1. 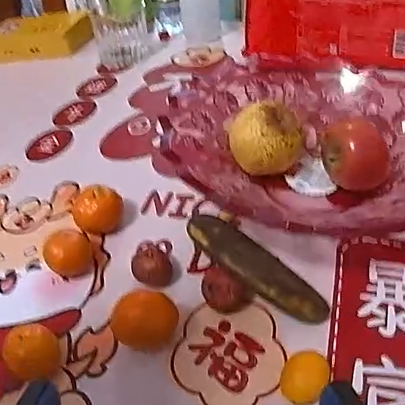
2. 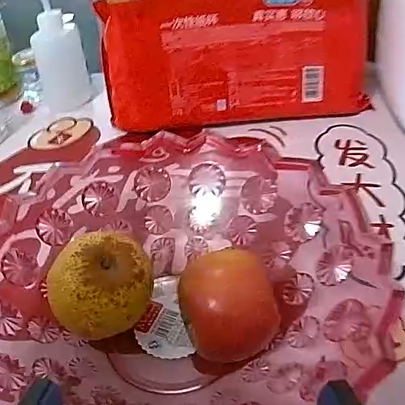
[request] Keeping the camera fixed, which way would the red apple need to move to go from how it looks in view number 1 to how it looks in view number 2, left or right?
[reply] left
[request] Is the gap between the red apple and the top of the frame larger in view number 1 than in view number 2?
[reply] no
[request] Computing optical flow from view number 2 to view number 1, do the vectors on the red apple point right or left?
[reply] right
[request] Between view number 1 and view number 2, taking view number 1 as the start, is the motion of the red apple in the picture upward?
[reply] no
